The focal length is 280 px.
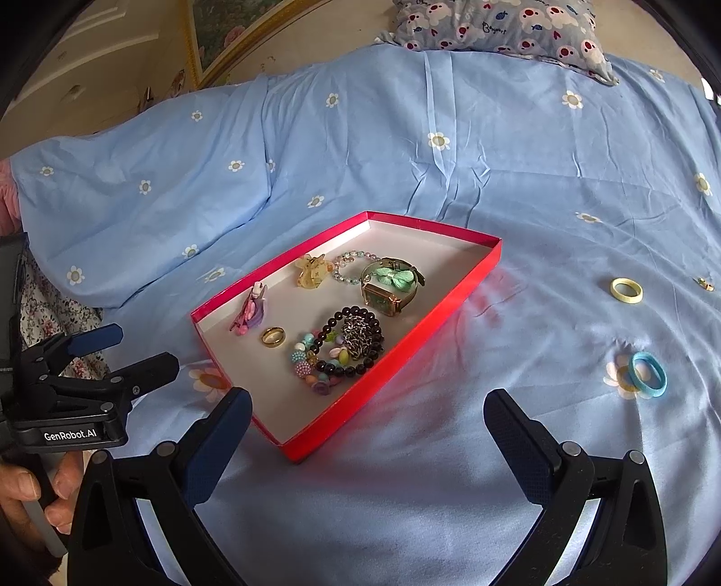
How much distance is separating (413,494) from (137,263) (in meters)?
0.73

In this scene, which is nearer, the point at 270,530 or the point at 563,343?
the point at 270,530

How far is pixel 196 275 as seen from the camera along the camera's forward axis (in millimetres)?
493

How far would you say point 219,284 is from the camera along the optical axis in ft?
1.39

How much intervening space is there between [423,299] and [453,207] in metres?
0.27

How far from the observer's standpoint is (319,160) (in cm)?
65.5

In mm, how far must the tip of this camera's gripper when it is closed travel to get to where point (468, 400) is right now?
66

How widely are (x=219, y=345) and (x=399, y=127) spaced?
54.6cm

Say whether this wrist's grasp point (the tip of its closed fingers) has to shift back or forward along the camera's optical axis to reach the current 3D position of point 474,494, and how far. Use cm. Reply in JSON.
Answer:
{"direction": "back", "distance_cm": 2.9}

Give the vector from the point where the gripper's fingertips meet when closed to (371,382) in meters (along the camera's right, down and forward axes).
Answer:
(0.002, 0.010, 0.041)

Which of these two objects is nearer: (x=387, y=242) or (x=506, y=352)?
(x=506, y=352)

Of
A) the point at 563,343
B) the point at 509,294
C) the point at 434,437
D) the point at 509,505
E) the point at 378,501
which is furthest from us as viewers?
the point at 509,294

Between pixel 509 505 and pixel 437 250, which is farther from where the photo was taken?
pixel 437 250

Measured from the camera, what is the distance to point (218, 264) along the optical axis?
50.3cm

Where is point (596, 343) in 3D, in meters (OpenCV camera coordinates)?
(0.179, 0.027, 0.159)

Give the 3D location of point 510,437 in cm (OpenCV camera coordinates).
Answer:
(5.0, 4.4, 7.9)

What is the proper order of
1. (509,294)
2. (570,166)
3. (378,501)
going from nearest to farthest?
(378,501) < (509,294) < (570,166)

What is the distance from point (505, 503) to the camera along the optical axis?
3.57 inches

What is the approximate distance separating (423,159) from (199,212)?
590 millimetres

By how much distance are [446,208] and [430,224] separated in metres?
0.16

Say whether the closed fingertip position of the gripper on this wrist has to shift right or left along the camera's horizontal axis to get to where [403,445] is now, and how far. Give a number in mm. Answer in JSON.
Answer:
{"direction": "right", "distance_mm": 19}

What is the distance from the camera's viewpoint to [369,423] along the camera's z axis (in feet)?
0.53

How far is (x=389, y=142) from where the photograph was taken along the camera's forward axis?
1.742 feet

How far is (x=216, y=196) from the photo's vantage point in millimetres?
671

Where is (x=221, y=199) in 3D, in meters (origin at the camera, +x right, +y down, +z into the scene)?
(-0.417, -0.315, 0.677)

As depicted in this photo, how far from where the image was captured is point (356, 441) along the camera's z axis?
0.15 metres

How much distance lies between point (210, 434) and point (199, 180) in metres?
0.85
